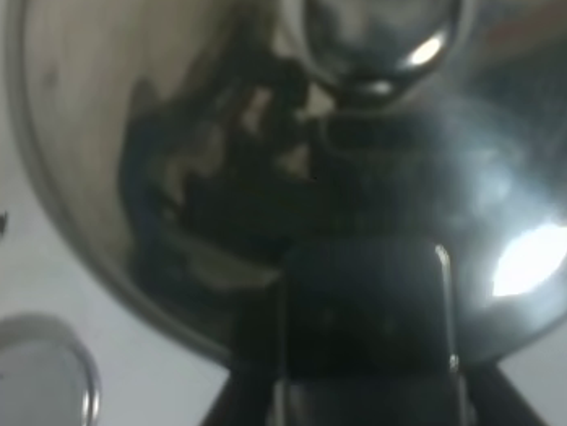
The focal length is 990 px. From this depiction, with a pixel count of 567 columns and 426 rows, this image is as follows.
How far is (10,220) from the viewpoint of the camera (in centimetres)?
23.0

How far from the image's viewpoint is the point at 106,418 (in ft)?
1.041

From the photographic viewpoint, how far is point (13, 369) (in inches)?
9.90

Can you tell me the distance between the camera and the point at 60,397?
28.5cm

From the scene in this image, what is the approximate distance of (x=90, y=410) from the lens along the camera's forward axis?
305 mm

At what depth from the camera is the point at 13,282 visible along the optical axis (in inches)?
9.48
